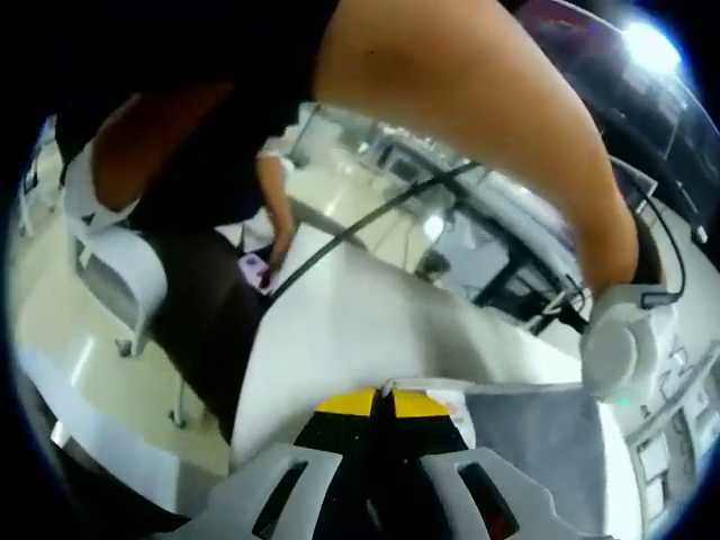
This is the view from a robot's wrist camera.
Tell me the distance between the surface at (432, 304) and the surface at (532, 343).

about 27.1 centimetres

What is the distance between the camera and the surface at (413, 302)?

about 23.1 centimetres

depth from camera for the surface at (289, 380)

about 10.8 centimetres

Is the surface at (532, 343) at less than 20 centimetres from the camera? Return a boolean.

false

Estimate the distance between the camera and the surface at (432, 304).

about 25.1 centimetres

